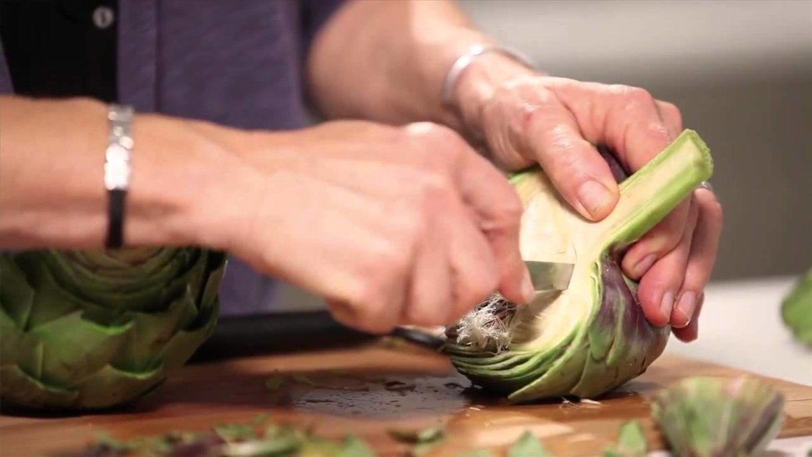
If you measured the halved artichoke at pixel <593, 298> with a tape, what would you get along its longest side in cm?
Measured end to end, the halved artichoke at pixel <593, 298> is approximately 13.5 cm.
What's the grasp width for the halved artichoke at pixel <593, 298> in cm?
The span of the halved artichoke at pixel <593, 298> from edge to edge is 7.3 cm.
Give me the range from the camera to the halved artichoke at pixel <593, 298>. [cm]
The estimated depth of the halved artichoke at pixel <593, 298> from the camera is 65.0 cm.
